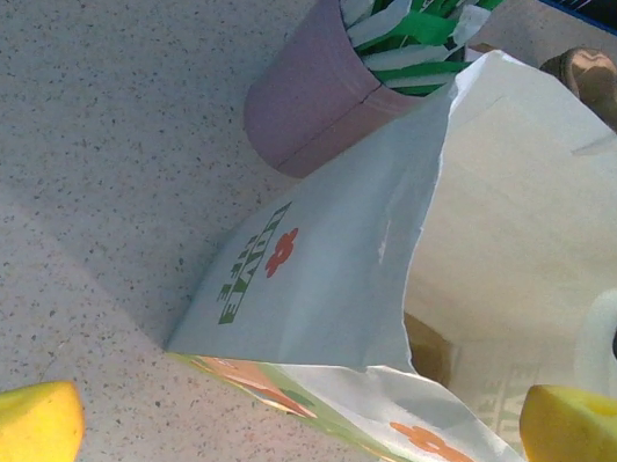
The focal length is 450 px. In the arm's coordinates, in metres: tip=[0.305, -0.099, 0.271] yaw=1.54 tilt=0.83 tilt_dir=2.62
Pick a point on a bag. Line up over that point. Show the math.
Bag: at (328, 266)
Going straight down, the gripper lands at: (132, 365)
Offset right in the picture ≈ 0.034 m
Offset up in the picture ≈ 0.040 m
Picture right, in the arm's axes = (cos(yaw), sin(yaw)) = (cos(1.54), sin(1.54)) = (0.031, 1.000)
Picture up, in the arm's axes = (-sin(yaw), cos(yaw)) = (-1.000, 0.031)
Move = offset right × picture right + offset up × picture up = 0.034 × (0.031, 1.000) + 0.040 × (-1.000, 0.031) = (-0.039, 0.035) m
Target = tip + move = (0.305, -0.099) + (-0.039, 0.035) = (0.266, -0.064) m
Length of the move = √((-0.039)² + 0.035²) = 0.052 m
Lined up already (within 0.02 m)? 0.052 ≥ 0.02, so no
